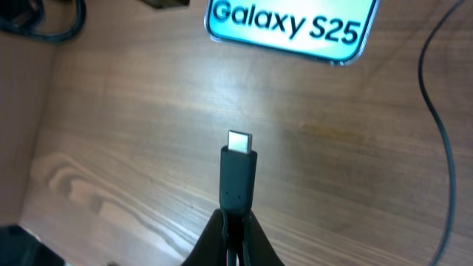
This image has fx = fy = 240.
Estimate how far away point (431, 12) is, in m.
0.302
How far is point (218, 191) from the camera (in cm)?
40.6
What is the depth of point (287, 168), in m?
0.359
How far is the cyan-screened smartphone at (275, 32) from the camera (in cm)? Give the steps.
True size ~ 6.8 cm
Endpoints: (209, 32), (368, 32)
Size in the image = 368 - 209 = 159 px
Depth = focal length * true size / size in the image = 240 * 6.8 / 159 = 10.3 cm
